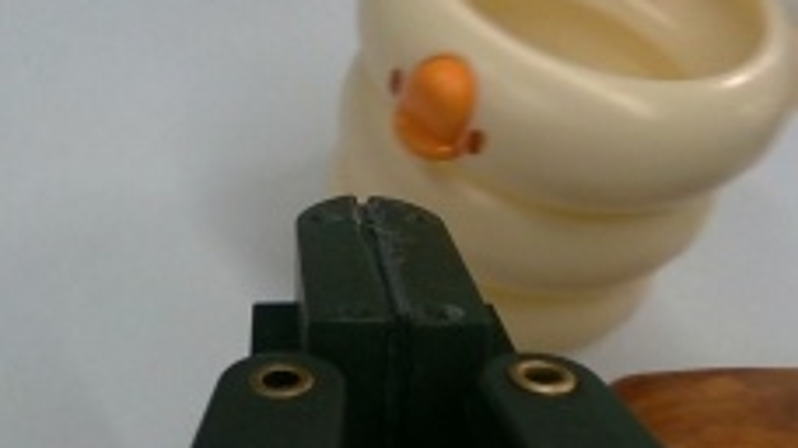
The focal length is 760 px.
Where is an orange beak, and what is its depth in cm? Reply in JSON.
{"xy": [439, 89], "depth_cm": 15.2}
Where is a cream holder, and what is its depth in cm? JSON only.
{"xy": [572, 89], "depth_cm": 14.6}
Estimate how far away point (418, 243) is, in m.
0.101
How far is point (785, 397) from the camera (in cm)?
18.1
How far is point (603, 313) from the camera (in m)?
0.208
